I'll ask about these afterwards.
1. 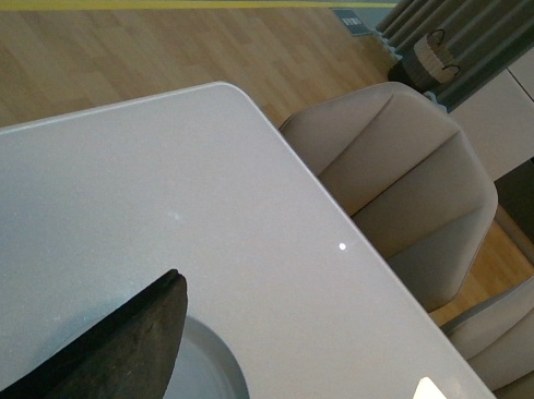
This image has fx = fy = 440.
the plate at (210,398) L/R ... Left
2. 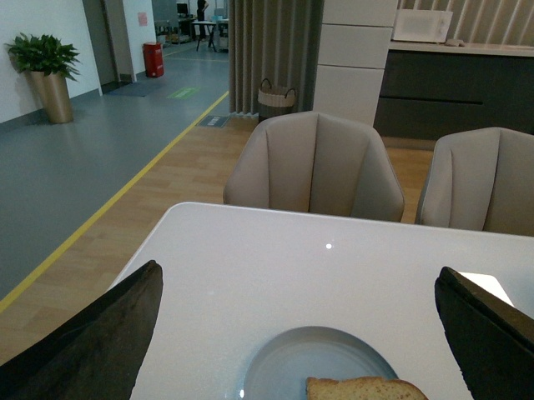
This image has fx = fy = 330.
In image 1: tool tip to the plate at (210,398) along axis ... 19.5 cm
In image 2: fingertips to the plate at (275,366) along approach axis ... 20.0 cm
